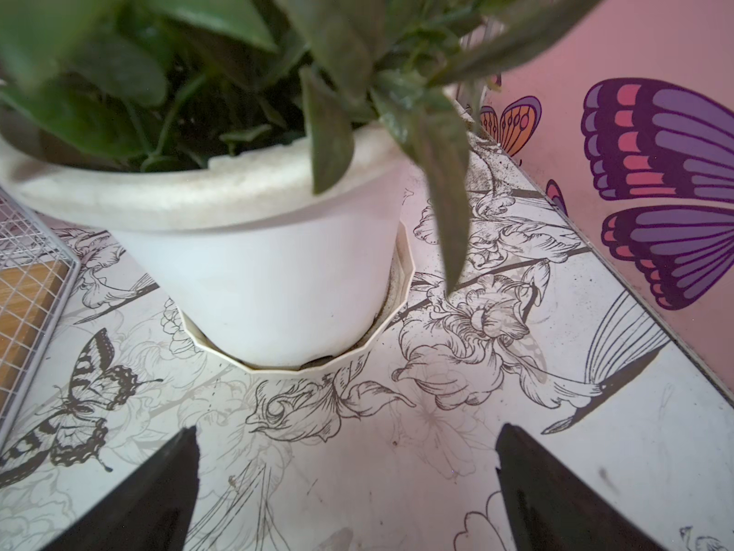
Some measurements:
| the surface at <475, 357> vs the surface at <203, 308> closest | surface at <203, 308> |
| the surface at <95, 465> distance from lens (centimeters) | 15.4 |
| farther from viewpoint the surface at <675, 51> vs the surface at <480, 418> | surface at <675, 51> |
| sensor-to-surface at <358, 493> distance (centimeters) | 15.2 |
| the surface at <203, 308> ↔ the surface at <675, 51> distance (centimeters) | 32.9 |
| camera depth of the surface at <653, 438> (centimeters) | 17.0 |
